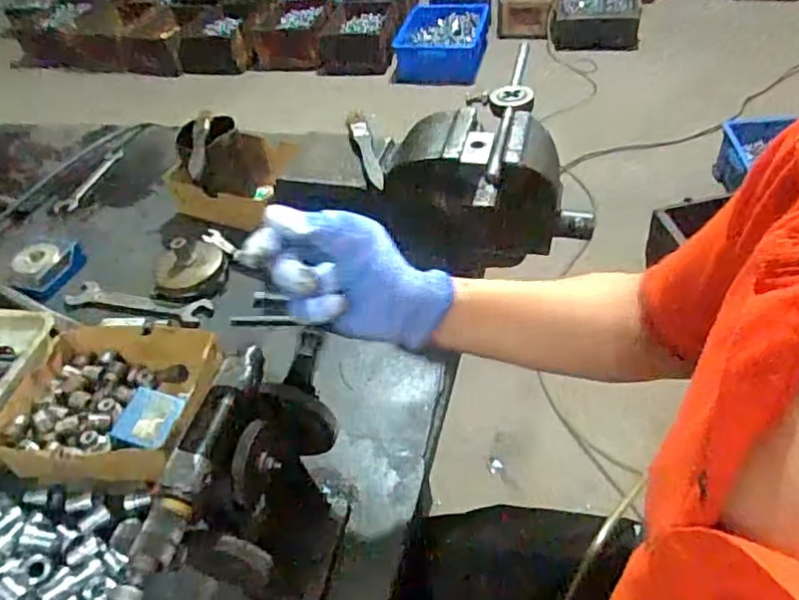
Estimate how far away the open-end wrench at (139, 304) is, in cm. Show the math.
Edges: (65, 295), (212, 315)
Actual size across the line of sight ≈ 16.6 cm
Size in the image = sqrt((212 - 65)^2 + (315 - 295)^2) = 148 px
Focal length ≈ 620 px
Distance = focal length * actual size / size in the image = 620 * 16.6 / 148 = 69.5 cm
